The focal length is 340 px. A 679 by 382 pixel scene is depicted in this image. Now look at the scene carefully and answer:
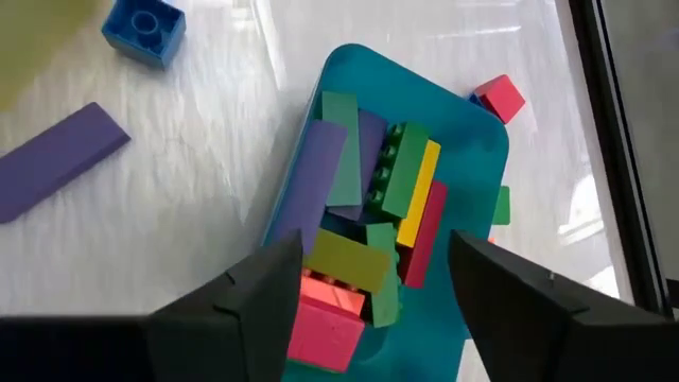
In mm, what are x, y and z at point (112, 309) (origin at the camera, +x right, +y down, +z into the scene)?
(-129, 67, 196)

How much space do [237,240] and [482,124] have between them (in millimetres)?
172

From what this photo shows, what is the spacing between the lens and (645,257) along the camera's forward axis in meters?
0.336

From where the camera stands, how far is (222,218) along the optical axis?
22.0cm

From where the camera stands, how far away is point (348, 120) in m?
0.216

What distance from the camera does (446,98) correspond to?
0.205 metres

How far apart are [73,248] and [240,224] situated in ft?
0.300

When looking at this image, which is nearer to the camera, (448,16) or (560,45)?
(448,16)

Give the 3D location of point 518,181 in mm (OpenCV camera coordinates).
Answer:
(161, -9, 307)

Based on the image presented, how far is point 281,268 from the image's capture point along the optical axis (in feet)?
0.268

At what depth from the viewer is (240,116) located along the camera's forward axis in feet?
0.748

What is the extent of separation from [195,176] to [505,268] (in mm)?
190

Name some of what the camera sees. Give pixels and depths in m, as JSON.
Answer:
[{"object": "blue cube", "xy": [143, 25], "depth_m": 0.193}, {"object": "red cube", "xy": [497, 98], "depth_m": 0.262}, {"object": "teal-blue tray", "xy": [483, 169], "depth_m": 0.225}, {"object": "purple bar", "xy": [58, 159], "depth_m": 0.179}]

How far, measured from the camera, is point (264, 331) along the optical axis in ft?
0.235

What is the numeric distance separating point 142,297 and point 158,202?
5.7 centimetres

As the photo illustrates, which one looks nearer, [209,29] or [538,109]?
[209,29]

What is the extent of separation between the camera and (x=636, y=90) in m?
0.359
